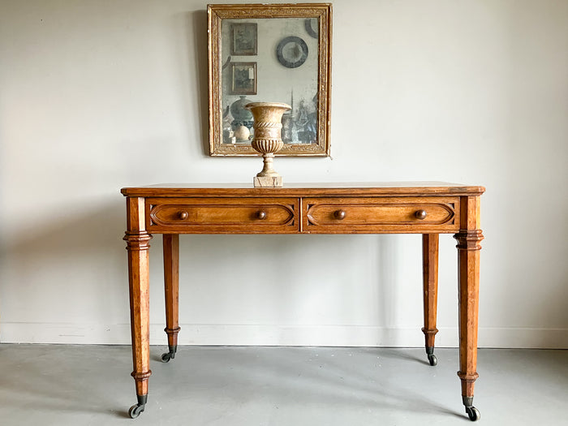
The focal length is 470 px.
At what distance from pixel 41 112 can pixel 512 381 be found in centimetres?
302

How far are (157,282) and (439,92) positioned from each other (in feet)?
6.66

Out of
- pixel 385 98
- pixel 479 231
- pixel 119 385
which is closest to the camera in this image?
pixel 479 231

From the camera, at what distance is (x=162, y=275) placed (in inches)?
113

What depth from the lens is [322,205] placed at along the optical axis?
6.48 ft

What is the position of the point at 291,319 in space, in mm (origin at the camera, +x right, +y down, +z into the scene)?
(47, 644, 2832)

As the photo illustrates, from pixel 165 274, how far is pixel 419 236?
4.90 feet

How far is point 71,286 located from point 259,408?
1525 mm

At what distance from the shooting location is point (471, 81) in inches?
106

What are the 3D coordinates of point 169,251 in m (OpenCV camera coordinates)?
(-0.63, 0.22, 2.59)

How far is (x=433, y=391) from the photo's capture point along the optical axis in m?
2.21

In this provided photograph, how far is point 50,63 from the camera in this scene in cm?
280

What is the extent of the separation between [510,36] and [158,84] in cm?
206

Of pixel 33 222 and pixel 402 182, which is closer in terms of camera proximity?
pixel 402 182

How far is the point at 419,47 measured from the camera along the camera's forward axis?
8.87 feet

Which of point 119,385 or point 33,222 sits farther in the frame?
point 33,222

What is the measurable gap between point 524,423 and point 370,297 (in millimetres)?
1074

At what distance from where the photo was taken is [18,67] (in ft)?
9.25

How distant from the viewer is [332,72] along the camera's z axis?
2.72 m

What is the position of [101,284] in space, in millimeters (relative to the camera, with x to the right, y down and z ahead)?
(-1129, 441, 2885)

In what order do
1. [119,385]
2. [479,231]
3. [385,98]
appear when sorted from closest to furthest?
[479,231] → [119,385] → [385,98]

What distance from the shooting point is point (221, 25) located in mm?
2699
